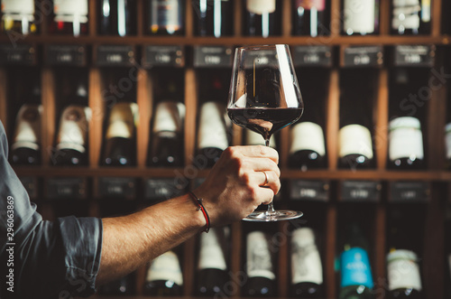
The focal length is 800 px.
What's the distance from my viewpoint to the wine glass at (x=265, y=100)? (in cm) Maybe 104.5 centimeters.
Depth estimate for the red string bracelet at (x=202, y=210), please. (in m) Around 1.059 meters.
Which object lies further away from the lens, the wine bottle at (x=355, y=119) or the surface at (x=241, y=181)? I think the wine bottle at (x=355, y=119).
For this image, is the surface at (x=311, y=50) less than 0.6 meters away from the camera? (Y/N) N.
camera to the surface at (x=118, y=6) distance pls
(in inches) Close to 64.6 inches.
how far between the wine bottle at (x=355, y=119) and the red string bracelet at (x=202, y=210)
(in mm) Best guess: 712 millimeters.
